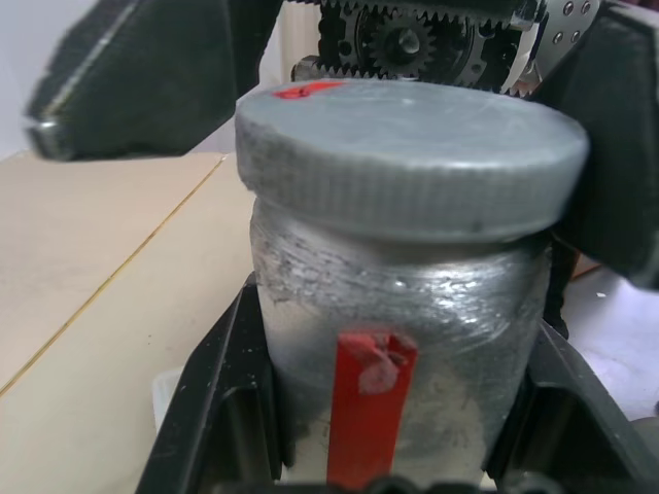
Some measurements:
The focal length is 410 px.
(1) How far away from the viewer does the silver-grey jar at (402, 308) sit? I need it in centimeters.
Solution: 5.3
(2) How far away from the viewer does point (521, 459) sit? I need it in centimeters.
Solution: 6.4
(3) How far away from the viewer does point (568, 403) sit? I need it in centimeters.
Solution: 5.8
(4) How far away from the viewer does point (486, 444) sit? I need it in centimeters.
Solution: 6.3
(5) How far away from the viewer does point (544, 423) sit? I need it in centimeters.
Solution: 6.1
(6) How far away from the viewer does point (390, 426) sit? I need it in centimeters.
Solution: 5.8
